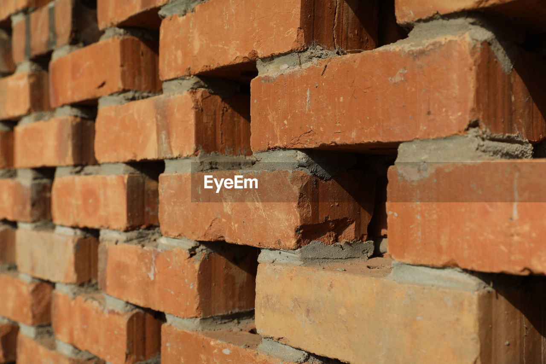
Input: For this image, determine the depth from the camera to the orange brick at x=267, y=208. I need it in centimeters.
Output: 67.7 centimeters
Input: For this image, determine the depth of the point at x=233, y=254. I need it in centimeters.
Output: 79.3 centimeters
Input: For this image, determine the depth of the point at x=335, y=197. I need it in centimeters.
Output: 68.4 centimeters
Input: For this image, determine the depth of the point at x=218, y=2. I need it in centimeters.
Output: 72.3 centimeters
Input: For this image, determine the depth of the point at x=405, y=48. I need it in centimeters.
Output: 59.3 centimeters
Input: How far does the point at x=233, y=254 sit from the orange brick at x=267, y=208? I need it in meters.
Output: 0.133 meters
